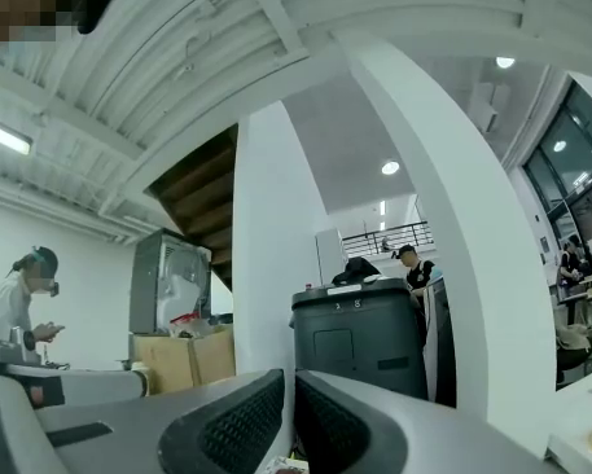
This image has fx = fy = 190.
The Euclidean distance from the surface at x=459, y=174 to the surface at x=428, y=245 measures 5.76 m.
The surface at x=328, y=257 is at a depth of 2.13 m.
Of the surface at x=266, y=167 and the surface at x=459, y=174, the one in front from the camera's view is the surface at x=459, y=174.
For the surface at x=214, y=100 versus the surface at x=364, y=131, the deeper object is the surface at x=364, y=131.
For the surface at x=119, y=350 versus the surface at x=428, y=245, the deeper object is the surface at x=428, y=245.
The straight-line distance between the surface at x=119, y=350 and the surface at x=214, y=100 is 3.27 m.
